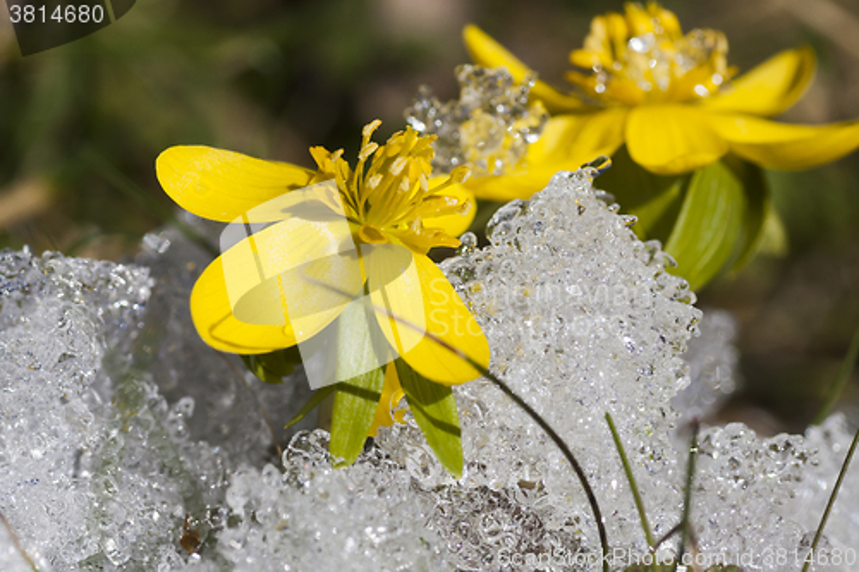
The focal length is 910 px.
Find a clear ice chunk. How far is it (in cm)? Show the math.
Pixel: (480, 121)
Opposite edges: (413, 127), (547, 114)
Size in pixels = √((547 - 413)² + (127 - 114)²) = 135 px
True size ≈ 1.4 cm
Distance from the camera = focal length × true size / size in pixels = 910 × 1.4 / 135 = 9.4 cm
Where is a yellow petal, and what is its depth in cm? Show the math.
Pixel: (277, 287)
Opposite edges: (196, 327), (353, 248)
Size in pixels = √((353 - 196)² + (327 - 248)²) = 176 px
True size ≈ 1.4 cm
Distance from the camera = focal length × true size / size in pixels = 910 × 1.4 / 176 = 7.2 cm
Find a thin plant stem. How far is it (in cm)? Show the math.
Pixel: (516, 399)
Opposite edges: (306, 275), (609, 557)
Size in pixels = √((609 - 306)² + (557 - 275)²) = 414 px
True size ≈ 3.1 cm
Distance from the camera = focal length × true size / size in pixels = 910 × 3.1 / 414 = 6.8 cm
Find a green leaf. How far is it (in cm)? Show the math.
Pixel: (356, 387)
Opposite edges: (347, 464), (365, 299)
Size in pixels = √((365 - 347)² + (464 - 299)²) = 166 px
True size ≈ 1.3 cm
Distance from the camera = focal length × true size / size in pixels = 910 × 1.3 / 166 = 7.1 cm
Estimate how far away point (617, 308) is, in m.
0.075
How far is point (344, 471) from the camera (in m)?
0.071
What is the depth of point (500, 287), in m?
0.077
